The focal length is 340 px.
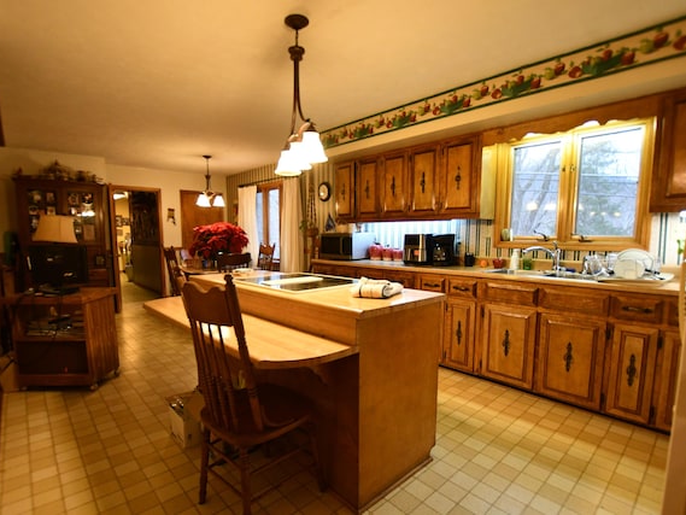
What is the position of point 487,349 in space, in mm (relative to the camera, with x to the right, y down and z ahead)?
(1214, 771, 2894)

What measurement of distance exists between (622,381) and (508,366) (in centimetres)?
72

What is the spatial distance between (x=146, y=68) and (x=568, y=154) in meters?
3.40

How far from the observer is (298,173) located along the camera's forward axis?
2107 millimetres

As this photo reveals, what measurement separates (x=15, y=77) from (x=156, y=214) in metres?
4.13

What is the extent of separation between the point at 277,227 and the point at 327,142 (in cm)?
218

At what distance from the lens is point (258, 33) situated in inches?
80.2

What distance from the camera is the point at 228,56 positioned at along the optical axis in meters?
2.29

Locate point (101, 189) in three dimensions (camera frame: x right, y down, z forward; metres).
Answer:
(-3.60, -1.01, 5.02)

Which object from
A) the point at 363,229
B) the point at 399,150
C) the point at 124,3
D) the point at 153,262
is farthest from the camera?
the point at 153,262

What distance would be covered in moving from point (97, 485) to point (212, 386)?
0.96m

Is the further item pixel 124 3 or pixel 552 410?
pixel 552 410

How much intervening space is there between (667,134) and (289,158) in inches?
94.1

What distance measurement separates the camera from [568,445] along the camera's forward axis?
2.10m

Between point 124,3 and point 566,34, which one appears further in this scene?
point 566,34

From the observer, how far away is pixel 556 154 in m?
3.04

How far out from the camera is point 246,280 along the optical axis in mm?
2366

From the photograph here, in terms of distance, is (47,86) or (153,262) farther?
(153,262)

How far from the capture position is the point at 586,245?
2836 millimetres

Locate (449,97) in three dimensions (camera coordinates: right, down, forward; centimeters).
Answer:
(92, -140, 299)

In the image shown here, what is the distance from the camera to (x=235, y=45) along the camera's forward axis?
85.0 inches

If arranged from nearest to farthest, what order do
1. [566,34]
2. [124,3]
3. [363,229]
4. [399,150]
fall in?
1. [124,3]
2. [566,34]
3. [399,150]
4. [363,229]

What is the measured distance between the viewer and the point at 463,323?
3.03 m
